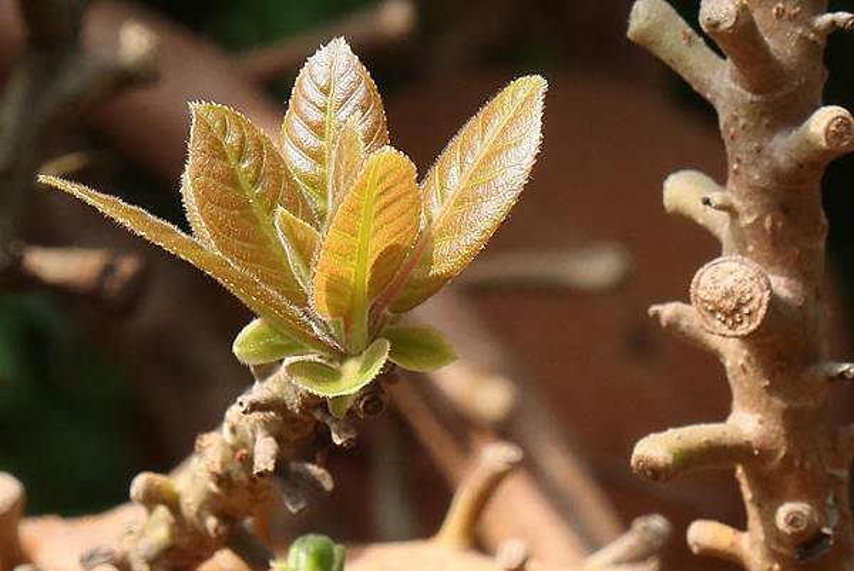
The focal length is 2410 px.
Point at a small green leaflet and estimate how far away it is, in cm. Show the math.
Location: (340, 372)
Edges: (295, 382), (387, 358)
Size in the image = sqrt((387 - 295)^2 + (382 - 358)^2) = 95 px
Real size ≈ 1.2 cm
Distance from the camera = focal length * real size / size in the image = 2410 * 1.2 / 95 = 30.4 cm
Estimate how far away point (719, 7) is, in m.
0.32
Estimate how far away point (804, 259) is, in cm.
33.8
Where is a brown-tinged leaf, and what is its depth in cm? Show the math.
Location: (201, 262)
Edges: (39, 177), (335, 351)
Size in the image = sqrt((335 - 39)^2 + (351 - 177)^2) = 343 px
Real size ≈ 4.5 cm
Distance from the camera = focal length * real size / size in the image = 2410 * 4.5 / 343 = 31.6 cm
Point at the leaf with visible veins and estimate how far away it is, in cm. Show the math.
Location: (471, 190)
Edges: (400, 309), (537, 76)
Size in the image = sqrt((537 - 400)^2 + (309 - 76)^2) = 270 px
Real size ≈ 3.6 cm
Distance from the camera = focal length * real size / size in the image = 2410 * 3.6 / 270 = 32.1 cm
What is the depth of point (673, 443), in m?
0.33
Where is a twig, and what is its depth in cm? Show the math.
Location: (477, 493)
Edges: (446, 544), (508, 443)
Size in the image = sqrt((508 - 446)^2 + (544 - 443)^2) = 119 px
Real size ≈ 2.0 cm
Distance from the camera = focal length * real size / size in the image = 2410 * 2.0 / 119 = 40.5 cm
